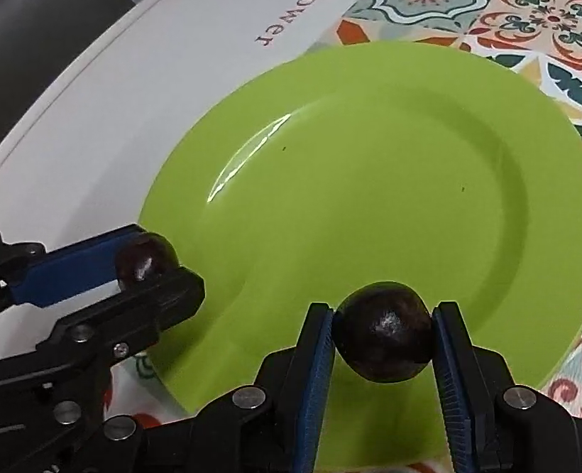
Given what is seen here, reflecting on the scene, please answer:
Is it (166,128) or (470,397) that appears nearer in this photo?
(470,397)

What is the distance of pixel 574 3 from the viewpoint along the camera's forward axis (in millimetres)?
232

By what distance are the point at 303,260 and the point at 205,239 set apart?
0.053m

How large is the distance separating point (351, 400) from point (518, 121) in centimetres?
14.4

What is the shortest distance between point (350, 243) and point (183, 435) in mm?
128

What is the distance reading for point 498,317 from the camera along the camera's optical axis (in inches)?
5.72

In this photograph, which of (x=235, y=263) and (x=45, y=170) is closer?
(x=235, y=263)

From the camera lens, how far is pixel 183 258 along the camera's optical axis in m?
0.210

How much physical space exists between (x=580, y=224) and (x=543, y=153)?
4.0 centimetres

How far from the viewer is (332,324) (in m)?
0.119

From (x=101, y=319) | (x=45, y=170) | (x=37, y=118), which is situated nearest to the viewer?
(x=101, y=319)

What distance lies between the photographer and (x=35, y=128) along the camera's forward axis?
380 mm

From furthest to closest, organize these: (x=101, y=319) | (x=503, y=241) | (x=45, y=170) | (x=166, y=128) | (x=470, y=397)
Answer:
(x=45, y=170), (x=166, y=128), (x=503, y=241), (x=101, y=319), (x=470, y=397)

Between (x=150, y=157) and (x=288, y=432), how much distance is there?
0.241 meters

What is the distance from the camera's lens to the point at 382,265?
0.181 m

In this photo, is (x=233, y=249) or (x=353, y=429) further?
(x=233, y=249)

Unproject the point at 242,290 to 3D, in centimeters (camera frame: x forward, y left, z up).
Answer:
(19.8, 2.2, -2.4)

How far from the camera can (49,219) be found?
29.2cm

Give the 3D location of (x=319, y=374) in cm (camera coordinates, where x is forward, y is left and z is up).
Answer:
(9.6, -0.5, -3.1)

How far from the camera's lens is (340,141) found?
8.75 inches

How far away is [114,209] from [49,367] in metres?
0.184

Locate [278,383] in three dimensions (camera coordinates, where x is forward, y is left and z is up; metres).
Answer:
(0.092, 0.004, -0.032)

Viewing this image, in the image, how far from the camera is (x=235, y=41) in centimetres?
32.4
